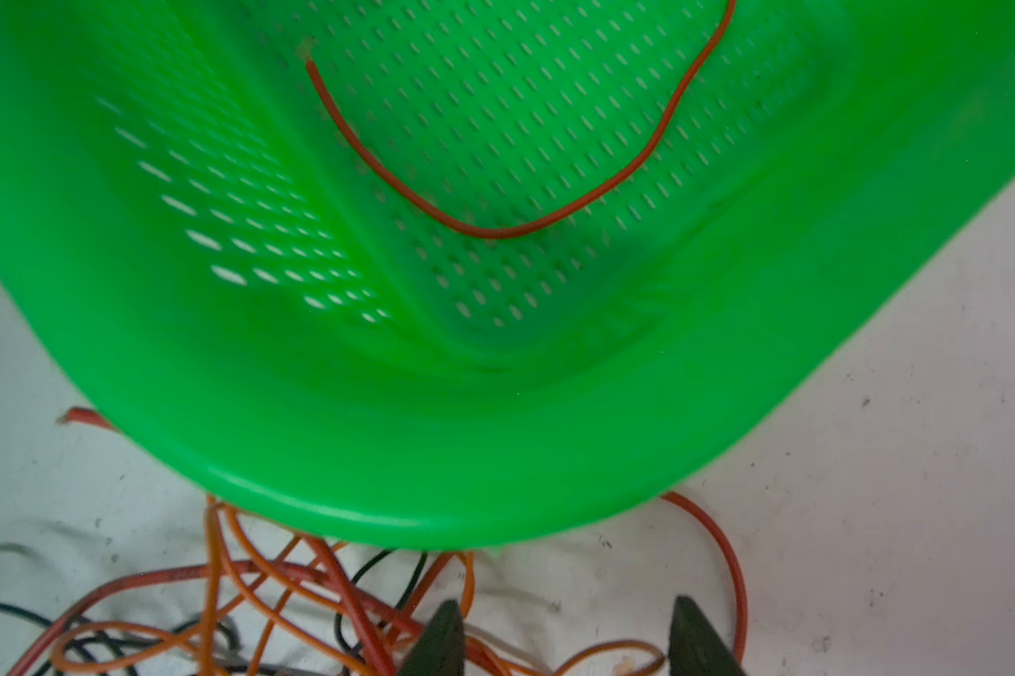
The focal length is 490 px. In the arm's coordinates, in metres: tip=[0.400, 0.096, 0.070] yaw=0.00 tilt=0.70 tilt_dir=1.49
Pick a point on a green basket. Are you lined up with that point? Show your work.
Green basket: pixel (400, 384)
Going straight down, the gripper lands at: (540, 567)
Gap right in the picture ≈ -0.025 m
Gap up in the picture ≈ 0.039 m
Picture right, in the arm's axes = (cos(yaw), sin(yaw)) = (cos(0.00), sin(0.00)) = (1.000, 0.000)
Picture up, in the arm's axes = (-sin(yaw), cos(yaw)) = (0.000, 1.000)
Move = gap right · picture right + gap up · picture up = -0.025 · (1.000, 0.000) + 0.039 · (0.000, 1.000) = (-0.025, 0.039) m
Goal = tip + move = (0.400, 0.096) + (-0.025, 0.039) = (0.375, 0.135) m
Length of the move = √((-0.025)² + 0.039²) = 0.046 m
Lined up (within 0.02 m)? 0.046 ≥ 0.02, so no
